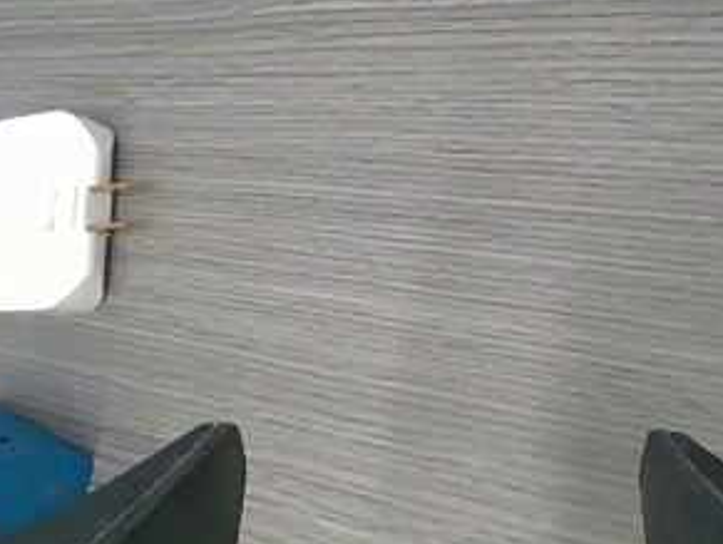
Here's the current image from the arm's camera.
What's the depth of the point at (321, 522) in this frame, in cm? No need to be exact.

27 centimeters, roughly.

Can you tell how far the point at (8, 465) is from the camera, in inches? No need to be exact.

Depth: 12 inches.

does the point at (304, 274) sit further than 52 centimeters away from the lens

No.

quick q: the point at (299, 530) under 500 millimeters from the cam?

Yes.

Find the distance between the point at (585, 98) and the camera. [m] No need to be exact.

Approximately 0.24 meters.

